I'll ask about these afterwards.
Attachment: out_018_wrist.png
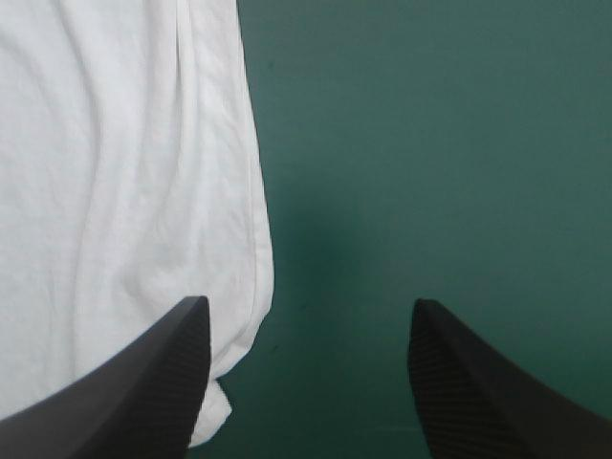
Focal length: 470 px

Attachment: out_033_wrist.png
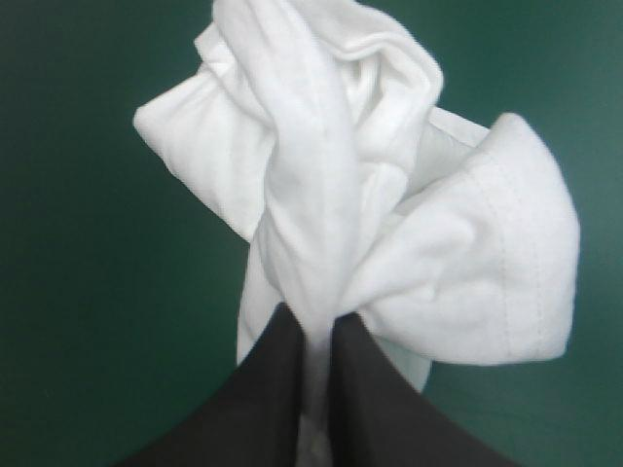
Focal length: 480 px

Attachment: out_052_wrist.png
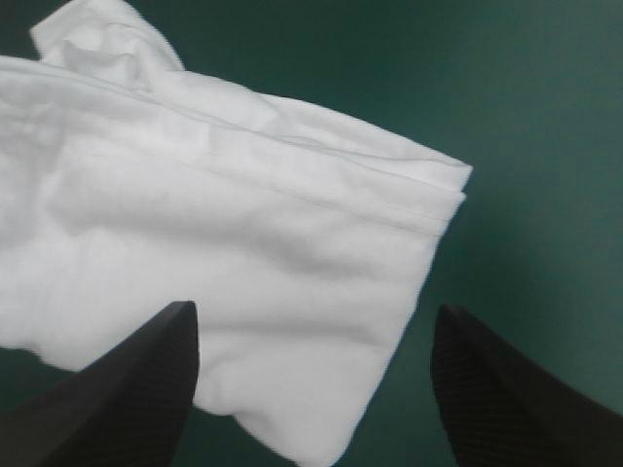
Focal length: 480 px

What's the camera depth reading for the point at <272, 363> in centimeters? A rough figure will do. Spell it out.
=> twenty-three centimetres
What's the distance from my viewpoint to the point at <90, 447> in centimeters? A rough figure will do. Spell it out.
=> seven centimetres
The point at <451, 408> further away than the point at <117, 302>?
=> nope
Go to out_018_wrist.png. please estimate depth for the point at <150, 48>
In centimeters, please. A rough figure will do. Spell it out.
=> twenty-nine centimetres
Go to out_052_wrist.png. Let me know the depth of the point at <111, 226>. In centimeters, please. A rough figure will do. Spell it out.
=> twenty-three centimetres
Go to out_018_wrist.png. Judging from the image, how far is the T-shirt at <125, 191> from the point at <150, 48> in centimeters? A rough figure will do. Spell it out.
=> nine centimetres
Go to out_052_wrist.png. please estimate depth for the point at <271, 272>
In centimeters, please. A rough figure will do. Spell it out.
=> twenty-two centimetres
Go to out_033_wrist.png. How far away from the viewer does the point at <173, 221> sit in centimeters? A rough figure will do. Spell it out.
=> thirty-five centimetres
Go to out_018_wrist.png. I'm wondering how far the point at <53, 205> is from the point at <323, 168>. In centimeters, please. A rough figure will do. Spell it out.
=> seventeen centimetres
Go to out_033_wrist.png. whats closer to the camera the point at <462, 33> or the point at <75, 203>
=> the point at <462, 33>
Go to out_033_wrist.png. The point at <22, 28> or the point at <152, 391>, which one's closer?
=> the point at <152, 391>
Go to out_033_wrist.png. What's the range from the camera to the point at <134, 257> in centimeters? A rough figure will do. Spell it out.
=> thirty-six centimetres
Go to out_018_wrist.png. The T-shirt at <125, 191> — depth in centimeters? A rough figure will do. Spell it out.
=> twenty-eight centimetres
